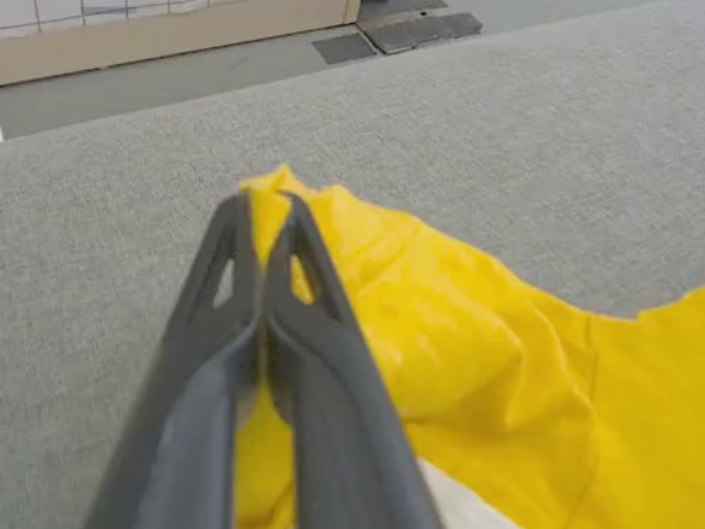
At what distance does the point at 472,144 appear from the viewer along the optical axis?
27.8cm

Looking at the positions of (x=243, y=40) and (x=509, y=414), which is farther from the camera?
(x=243, y=40)

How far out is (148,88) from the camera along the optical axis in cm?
79.1

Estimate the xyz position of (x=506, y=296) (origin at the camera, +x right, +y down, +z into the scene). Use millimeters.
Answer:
(41, 8, 202)

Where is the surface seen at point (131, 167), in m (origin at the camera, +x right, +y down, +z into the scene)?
(-0.080, -0.035, 0.242)

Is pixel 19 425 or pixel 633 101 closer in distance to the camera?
pixel 19 425

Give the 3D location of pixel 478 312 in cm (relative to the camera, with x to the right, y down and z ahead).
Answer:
(3.0, 1.1, 17.9)

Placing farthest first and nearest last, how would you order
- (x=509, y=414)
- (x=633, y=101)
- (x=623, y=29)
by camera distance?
(x=623, y=29)
(x=633, y=101)
(x=509, y=414)

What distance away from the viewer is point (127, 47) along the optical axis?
30.16 inches

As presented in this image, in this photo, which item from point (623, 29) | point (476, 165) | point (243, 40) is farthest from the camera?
point (243, 40)

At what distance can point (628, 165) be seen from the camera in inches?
11.12

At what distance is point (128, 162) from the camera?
244mm

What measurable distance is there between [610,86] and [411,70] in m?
0.088

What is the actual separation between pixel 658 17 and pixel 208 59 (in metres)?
0.589

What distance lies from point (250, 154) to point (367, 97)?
0.207ft

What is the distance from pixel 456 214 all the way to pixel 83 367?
0.443 ft

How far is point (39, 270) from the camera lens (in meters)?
0.208

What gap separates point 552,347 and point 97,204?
0.488 feet

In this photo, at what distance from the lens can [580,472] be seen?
19.8 cm

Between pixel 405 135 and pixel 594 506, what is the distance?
0.143 m

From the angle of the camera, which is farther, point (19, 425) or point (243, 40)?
point (243, 40)

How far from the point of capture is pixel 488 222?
25.0 centimetres

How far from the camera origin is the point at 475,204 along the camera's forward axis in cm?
25.6
